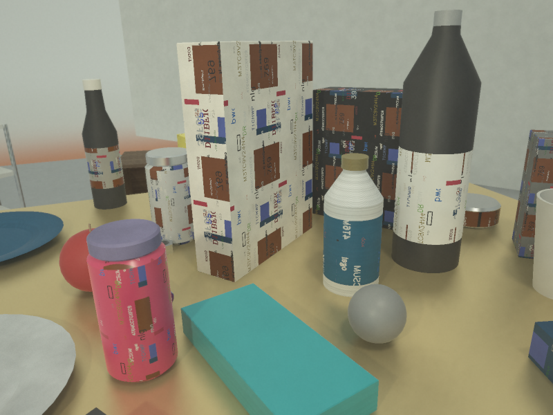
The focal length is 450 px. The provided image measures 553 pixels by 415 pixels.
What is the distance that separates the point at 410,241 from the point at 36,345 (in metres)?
0.436

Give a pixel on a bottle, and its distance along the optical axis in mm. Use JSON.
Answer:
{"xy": [101, 151], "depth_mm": 798}

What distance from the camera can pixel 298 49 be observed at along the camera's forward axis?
1.974 ft

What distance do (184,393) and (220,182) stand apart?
23.5cm

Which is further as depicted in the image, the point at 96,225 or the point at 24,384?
the point at 96,225

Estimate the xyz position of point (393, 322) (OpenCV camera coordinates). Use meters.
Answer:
(0.108, 0.106, 0.414)

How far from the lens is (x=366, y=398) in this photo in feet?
1.138

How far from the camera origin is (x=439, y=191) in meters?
0.536

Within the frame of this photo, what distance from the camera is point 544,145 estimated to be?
0.554 m

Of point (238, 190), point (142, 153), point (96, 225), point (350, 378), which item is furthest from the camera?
point (142, 153)

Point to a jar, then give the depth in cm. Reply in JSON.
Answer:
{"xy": [170, 194], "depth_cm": 63.9}

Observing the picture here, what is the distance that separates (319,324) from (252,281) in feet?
0.395

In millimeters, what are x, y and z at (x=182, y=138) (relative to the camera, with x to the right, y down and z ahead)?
(-163, -119, 777)

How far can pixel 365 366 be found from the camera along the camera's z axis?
0.411 m

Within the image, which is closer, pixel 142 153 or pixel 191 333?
pixel 191 333

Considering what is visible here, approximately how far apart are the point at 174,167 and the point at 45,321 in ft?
0.853

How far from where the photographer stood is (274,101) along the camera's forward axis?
22.52 inches

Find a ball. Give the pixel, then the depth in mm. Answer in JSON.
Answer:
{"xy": [377, 313], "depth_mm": 413}

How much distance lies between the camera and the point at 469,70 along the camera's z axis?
0.502 m

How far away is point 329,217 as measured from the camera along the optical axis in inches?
20.00
